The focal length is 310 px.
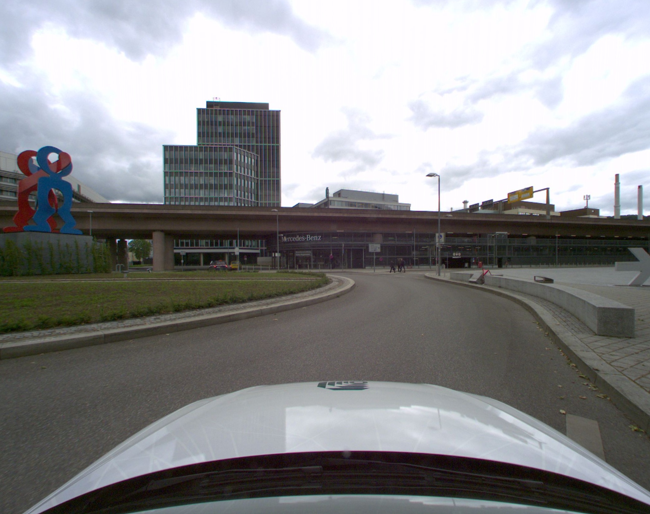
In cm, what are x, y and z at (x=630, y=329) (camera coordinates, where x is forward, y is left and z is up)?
(507, -534, -125)

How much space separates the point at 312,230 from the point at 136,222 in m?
33.0

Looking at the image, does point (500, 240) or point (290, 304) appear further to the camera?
point (500, 240)

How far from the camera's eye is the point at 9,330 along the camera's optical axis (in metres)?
6.05

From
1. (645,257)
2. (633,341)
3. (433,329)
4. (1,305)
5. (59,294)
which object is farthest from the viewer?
(645,257)

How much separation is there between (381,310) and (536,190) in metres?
82.1

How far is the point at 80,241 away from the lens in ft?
63.1

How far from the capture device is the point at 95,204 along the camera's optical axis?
54916 millimetres

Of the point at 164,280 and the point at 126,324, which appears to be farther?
the point at 164,280

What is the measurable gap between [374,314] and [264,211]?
5225cm

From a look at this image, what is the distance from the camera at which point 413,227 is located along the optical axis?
220 feet

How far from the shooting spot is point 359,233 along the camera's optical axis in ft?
223

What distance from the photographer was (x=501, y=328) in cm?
669

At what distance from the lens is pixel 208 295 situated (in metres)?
10.5

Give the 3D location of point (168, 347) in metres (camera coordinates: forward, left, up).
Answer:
(5.53, 2.75, -1.59)

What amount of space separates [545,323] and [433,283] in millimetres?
12910

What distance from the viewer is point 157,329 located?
20.6ft

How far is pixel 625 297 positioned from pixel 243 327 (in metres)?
12.5

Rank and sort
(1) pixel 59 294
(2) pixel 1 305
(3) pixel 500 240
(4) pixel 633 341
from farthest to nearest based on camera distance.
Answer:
(3) pixel 500 240, (1) pixel 59 294, (2) pixel 1 305, (4) pixel 633 341

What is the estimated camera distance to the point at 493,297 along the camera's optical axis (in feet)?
39.9

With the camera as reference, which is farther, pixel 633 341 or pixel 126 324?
pixel 126 324

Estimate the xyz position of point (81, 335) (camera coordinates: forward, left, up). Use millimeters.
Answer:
(6050, 4629, -1479)

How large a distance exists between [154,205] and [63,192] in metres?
39.7
